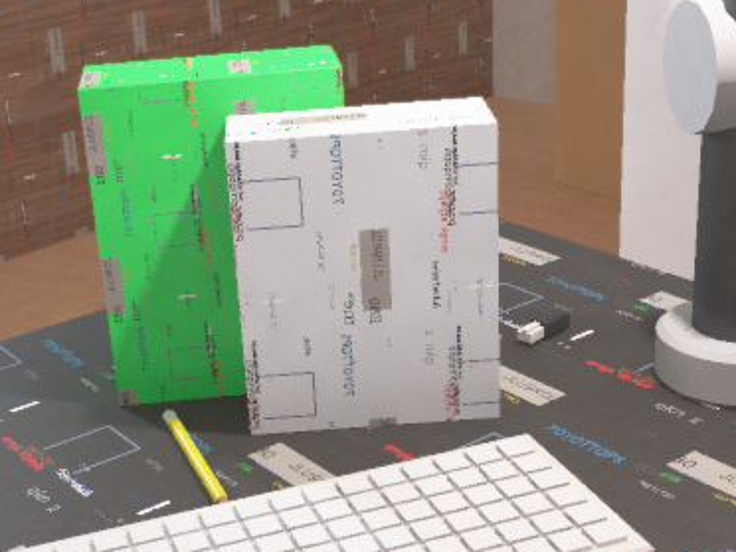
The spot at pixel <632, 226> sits 1364mm from the camera.
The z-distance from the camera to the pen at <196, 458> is 769mm.
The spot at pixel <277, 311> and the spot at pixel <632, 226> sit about 668mm from each other.
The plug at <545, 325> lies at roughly 911mm from the camera.
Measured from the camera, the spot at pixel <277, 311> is 779mm away.
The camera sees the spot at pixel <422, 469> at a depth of 727mm.
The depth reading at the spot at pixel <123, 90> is 779mm.
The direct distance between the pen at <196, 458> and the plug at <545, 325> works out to 269mm.
